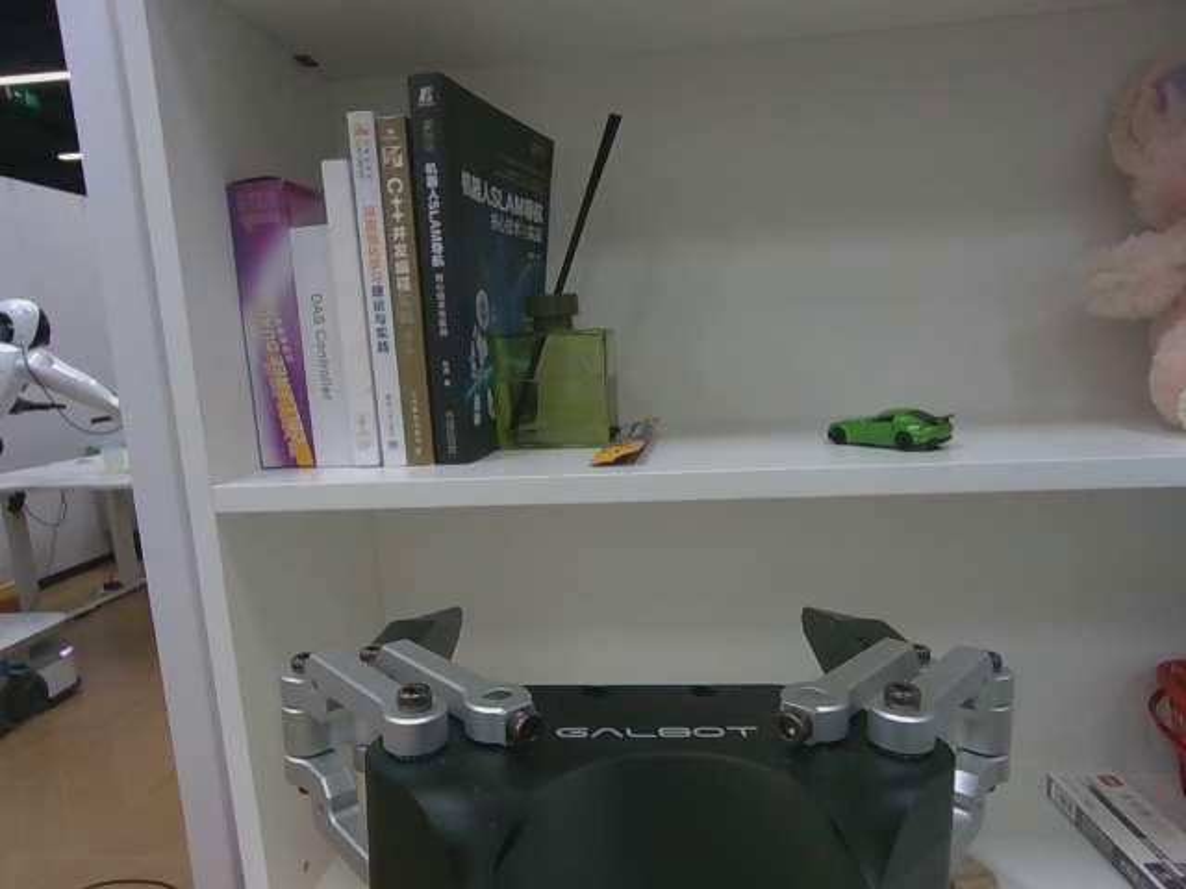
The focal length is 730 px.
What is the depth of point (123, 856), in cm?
173.1
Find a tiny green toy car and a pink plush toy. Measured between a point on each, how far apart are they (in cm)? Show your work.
Tiny green toy car: at (903, 426), depth ≈ 46.1 cm
Pink plush toy: at (1138, 276), depth ≈ 51.1 cm
Difference across the image ≈ 22.0 cm
Depth difference = 51.1 − 46.1 = 5.0 cm
Distance = √(difference across the image² + depth difference²) = √(22.0² + 5.0²) = 22.6 cm
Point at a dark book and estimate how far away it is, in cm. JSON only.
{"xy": [484, 165], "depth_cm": 53.1}
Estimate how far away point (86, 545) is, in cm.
380.1
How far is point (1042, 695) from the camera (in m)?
0.673
